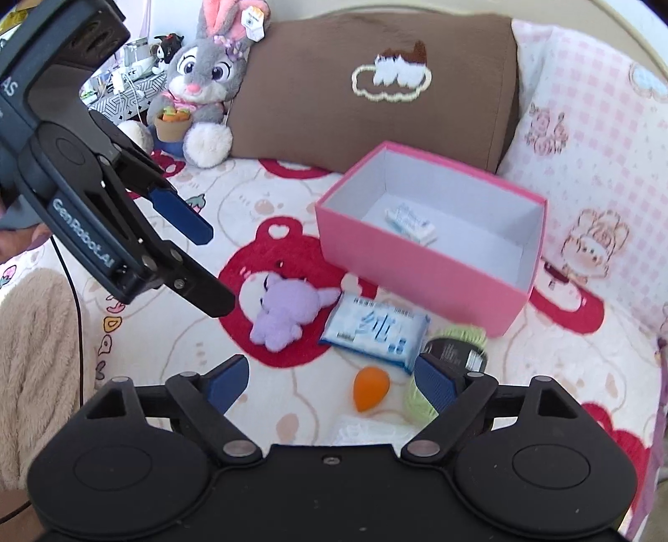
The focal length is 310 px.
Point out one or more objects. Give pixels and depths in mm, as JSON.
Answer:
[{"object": "orange egg", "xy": [371, 387], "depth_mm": 323}]

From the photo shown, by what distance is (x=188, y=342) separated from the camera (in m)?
0.39

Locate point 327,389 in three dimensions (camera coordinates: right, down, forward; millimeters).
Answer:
(-5, 119, 355)

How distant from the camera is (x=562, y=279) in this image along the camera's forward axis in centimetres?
41.2

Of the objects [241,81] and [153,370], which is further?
[241,81]

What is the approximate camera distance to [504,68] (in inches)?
12.80

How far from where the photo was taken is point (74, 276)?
46.6cm

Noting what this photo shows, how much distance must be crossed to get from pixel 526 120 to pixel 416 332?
0.37 meters

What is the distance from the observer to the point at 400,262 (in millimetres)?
373

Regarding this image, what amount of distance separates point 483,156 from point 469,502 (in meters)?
0.51

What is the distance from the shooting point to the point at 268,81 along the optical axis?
22.58 inches

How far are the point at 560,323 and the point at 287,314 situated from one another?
1.298 ft

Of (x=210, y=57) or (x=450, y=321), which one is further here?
(x=210, y=57)

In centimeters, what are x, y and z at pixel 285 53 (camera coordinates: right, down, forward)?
(-10.1, -52.2, 53.8)

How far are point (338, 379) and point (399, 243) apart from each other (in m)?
0.17

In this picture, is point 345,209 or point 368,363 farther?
point 345,209

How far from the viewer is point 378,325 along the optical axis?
15.21 inches

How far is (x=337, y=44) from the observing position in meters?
0.47
